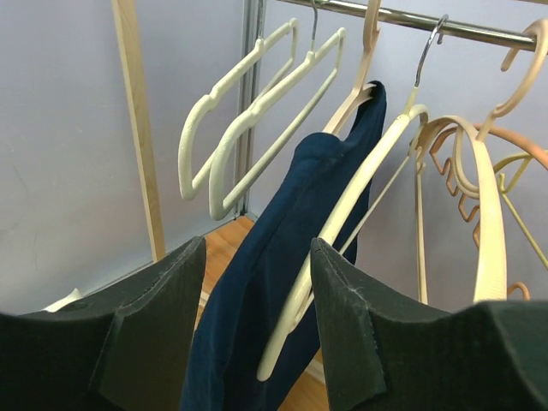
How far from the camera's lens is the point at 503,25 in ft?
1.336

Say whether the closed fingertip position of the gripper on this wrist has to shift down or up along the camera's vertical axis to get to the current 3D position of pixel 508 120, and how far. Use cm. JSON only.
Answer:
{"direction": "up", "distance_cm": 13.0}

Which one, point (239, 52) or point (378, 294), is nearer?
point (378, 294)

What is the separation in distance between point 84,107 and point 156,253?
287 millimetres

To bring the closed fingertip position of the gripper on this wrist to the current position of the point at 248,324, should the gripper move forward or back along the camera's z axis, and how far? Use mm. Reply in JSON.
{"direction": "forward", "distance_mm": 41}

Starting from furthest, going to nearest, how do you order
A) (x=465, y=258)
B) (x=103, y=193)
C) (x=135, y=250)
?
(x=135, y=250) → (x=103, y=193) → (x=465, y=258)

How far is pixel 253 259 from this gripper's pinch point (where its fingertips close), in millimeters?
27

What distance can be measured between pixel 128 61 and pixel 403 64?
15.63 inches

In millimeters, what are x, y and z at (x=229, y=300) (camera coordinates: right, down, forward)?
(-22, 50, 173)

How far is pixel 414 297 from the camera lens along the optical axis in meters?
0.646

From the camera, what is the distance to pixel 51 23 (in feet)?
1.467

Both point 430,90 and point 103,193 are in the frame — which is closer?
point 430,90

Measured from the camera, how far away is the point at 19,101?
46.6 centimetres

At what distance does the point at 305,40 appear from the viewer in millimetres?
618

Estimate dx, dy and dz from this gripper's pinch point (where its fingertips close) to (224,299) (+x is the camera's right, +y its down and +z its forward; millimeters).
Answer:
(-18, 30, 24)

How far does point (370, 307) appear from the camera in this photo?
7.2 centimetres

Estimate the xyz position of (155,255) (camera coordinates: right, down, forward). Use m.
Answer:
(-0.226, 0.102, 0.646)

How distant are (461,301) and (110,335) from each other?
2.122ft

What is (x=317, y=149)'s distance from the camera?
214 mm

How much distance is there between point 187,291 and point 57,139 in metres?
0.531

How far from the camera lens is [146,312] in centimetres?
8.0

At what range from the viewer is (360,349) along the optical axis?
2.68 inches

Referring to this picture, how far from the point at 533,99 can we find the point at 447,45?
131mm

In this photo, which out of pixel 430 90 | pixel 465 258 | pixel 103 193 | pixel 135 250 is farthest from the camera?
pixel 135 250

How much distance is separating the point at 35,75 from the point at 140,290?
52.2 cm

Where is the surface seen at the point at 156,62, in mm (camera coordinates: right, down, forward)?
(-201, -244, 576)

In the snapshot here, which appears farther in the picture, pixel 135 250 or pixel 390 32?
pixel 135 250
